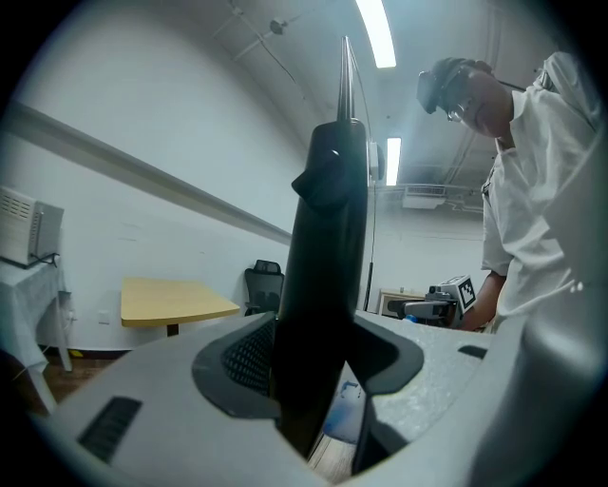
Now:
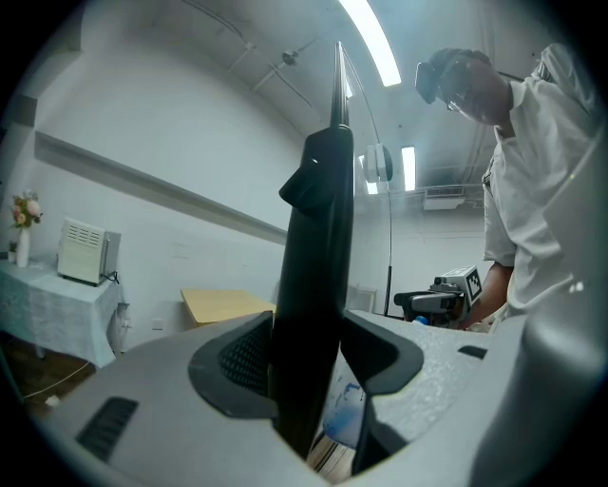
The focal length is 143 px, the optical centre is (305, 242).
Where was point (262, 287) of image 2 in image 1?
[223, 280]
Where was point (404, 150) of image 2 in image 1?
[389, 141]
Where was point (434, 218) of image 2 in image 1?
[415, 217]
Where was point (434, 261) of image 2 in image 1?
[412, 260]
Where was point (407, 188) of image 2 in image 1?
[387, 184]
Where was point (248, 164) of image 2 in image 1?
[214, 135]
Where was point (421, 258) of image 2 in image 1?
[399, 255]
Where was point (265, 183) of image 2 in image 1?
[232, 158]
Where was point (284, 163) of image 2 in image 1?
[258, 140]
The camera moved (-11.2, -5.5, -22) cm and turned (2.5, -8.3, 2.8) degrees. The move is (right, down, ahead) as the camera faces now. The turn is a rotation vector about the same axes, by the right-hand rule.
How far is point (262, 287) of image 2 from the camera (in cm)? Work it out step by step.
Match in image 1: (223, 280)
Lens distortion: too large to triangulate
Depth by eye ≈ 168.3 cm
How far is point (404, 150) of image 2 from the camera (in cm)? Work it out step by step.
Match in image 1: (389, 141)
Lens distortion: too large to triangulate
Depth by eye ≈ 168.1 cm
